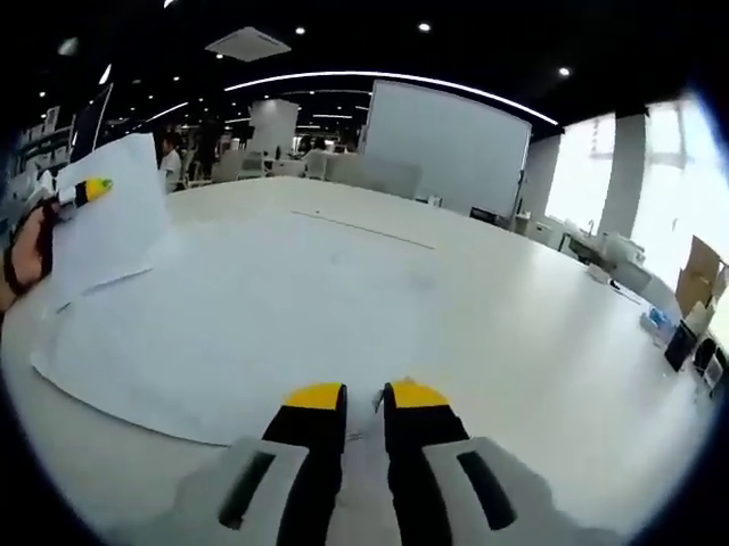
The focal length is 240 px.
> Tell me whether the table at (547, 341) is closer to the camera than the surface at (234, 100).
yes
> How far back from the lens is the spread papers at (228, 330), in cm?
approx. 14.6cm
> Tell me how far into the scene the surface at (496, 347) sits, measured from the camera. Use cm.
approx. 18.3cm
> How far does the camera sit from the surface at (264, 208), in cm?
approx. 45.3cm
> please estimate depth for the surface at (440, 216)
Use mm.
approx. 743mm
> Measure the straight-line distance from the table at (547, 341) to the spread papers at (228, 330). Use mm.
approx. 303mm
